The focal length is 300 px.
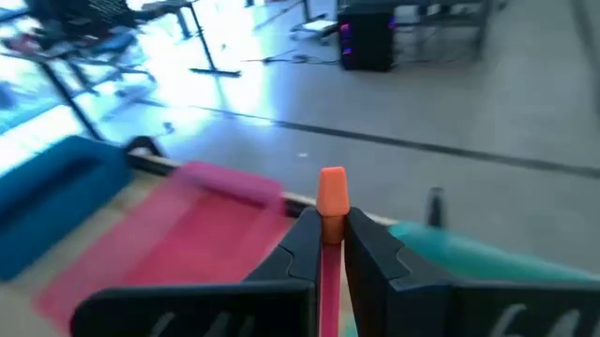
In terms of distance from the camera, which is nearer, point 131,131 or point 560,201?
point 560,201

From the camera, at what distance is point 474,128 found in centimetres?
200.9

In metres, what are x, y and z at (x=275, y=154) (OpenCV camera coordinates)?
(-0.207, -0.100, 2.134)

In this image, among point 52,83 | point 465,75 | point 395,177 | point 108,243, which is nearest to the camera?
point 108,243

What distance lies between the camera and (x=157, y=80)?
357.5cm

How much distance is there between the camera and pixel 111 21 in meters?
2.221

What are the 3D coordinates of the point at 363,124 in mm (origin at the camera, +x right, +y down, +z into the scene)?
(432, -335, 2264)

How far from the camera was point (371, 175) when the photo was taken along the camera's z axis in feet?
5.969

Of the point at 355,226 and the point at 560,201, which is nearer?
the point at 355,226

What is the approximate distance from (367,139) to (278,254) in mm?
2089

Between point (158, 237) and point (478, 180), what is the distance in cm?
166.2

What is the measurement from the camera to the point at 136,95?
11.135 ft

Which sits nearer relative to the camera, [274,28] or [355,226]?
[355,226]

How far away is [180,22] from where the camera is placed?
12.081 feet

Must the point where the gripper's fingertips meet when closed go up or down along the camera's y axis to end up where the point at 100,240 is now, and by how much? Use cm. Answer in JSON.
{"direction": "down", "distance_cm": 7.3}

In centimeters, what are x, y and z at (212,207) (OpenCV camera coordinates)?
(-15.2, 6.3, 50.3)

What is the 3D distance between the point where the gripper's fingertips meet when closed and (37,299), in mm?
401

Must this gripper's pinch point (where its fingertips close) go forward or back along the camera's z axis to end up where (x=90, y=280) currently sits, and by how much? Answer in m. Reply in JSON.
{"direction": "forward", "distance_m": 0.276}

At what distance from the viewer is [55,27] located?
204.8cm

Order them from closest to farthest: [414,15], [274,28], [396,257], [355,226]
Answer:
1. [396,257]
2. [355,226]
3. [414,15]
4. [274,28]

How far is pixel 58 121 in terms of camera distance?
2.839 metres

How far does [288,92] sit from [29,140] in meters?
2.287

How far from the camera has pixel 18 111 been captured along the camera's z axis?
2.696m

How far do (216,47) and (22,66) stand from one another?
2050 mm

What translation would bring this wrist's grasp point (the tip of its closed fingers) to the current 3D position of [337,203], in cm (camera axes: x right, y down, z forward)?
(0.0, -0.7, -0.7)

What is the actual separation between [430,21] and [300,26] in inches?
66.37

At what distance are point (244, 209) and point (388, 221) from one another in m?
0.225
